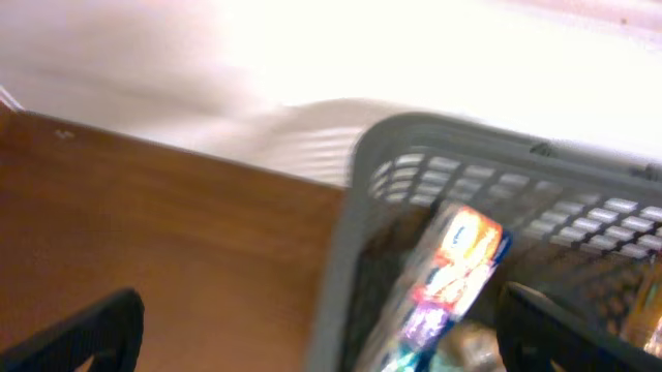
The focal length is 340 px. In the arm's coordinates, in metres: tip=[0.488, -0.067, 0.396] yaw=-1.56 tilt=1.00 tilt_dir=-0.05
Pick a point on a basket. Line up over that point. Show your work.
Basket: pixel (575, 200)
Going straight down, the gripper lands at: (307, 352)
Error right in the image ≈ 0.269 m
Error up in the image ≈ 0.147 m
Image right, in the arm's axes = (cos(yaw), sin(yaw)) = (cos(-1.56), sin(-1.56)) = (0.011, -1.000)
Image up, in the arm's axes = (-sin(yaw), cos(yaw)) = (1.000, 0.011)
Move = error right · image right + error up · image up = 0.269 · (0.011, -1.000) + 0.147 · (1.000, 0.011) = (0.150, -0.267) m
New position = tip + move = (0.488, -0.067) + (0.150, -0.267) = (0.638, -0.334) m
Distance to move = √(0.150² + (-0.267)²) = 0.306 m
Already lined up (within 0.02 m)? 0.306 ≥ 0.02, so no
